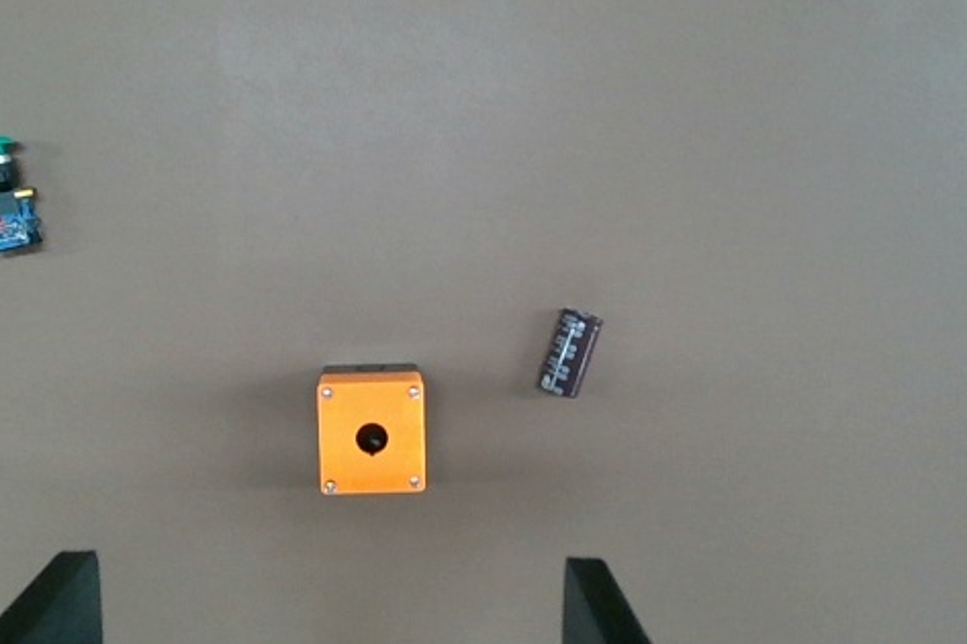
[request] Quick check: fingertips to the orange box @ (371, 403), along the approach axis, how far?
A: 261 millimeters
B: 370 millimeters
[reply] B
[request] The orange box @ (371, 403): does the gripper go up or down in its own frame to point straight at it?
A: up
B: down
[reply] B
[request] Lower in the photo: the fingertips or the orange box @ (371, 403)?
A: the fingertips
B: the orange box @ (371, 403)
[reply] A
